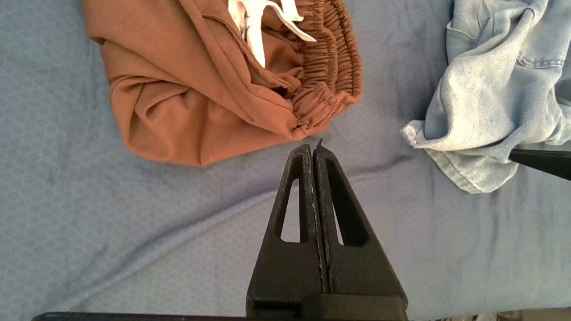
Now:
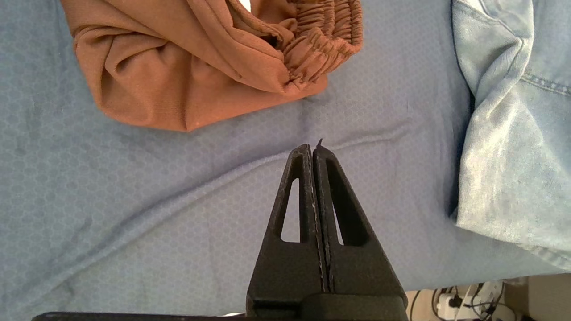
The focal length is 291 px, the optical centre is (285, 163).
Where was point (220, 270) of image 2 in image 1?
[223, 297]
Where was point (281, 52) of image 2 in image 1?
[290, 102]
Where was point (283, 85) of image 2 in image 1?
[291, 131]
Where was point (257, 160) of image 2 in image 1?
[263, 193]
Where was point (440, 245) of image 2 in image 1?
[432, 277]
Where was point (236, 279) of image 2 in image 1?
[238, 305]
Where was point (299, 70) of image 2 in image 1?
[306, 118]
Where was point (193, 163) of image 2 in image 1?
[204, 194]
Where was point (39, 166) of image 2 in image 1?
[65, 195]
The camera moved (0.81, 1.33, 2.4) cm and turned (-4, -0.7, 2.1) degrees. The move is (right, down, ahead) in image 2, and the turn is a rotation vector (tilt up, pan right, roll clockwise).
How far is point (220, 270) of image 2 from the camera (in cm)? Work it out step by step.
Match in image 1: (223, 297)
Lens distortion: small
Corrected for the turn = (223, 297) rotated by (4, 0.7, -2.1) degrees = (233, 275)
Disparity in x = 233 - 220 = 13 px
Pixels from centre = 233 - 285 = -52 px
Depth = (focal length × move right - pixels from centre × move ahead) / disparity = (291 × 0.81 - (-52) × 2.4) / 13 = (235.71 - (-124.8)) / 13 = 360.51 / 13 = 27.7 cm
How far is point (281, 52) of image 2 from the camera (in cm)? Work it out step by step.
Match in image 1: (290, 102)
Lens distortion: small
Corrected for the turn = (290, 102) rotated by (4, 0.7, -2.1) degrees = (291, 80)
Disparity in y = 80 - 52 = 28 px
Pixels from centre = 80 - 163 = -83 px
Depth = (focal length × move down - pixels from centre × move ahead) / disparity = (291 × 1.33 - (-83) × 2.4) / 28 = (387.03 - (-199.2)) / 28 = 586.23 / 28 = 20.9 cm
